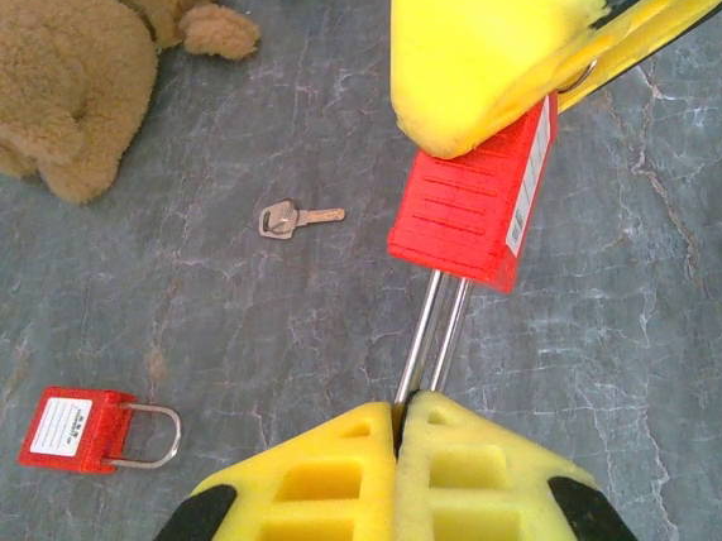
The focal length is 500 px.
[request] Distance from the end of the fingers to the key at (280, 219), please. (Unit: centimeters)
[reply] About 21.4 centimeters.
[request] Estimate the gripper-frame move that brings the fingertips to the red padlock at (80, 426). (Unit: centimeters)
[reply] Left by 16.3 centimeters, then down by 12.1 centimeters, then forward by 11.0 centimeters.
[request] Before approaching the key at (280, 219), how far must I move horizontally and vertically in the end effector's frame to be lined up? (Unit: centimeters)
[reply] Left by 7.3 centimeters, then down by 4.4 centimeters.
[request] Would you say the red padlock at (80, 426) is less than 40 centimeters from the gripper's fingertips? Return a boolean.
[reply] True
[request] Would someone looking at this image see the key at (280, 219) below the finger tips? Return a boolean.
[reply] False.
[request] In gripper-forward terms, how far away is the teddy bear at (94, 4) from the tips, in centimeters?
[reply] About 27.8 centimeters.
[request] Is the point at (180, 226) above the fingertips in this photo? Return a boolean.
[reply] True.
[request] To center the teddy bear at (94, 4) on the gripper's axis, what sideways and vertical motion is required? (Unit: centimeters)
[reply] Left by 20.1 centimeters, then up by 7.0 centimeters.
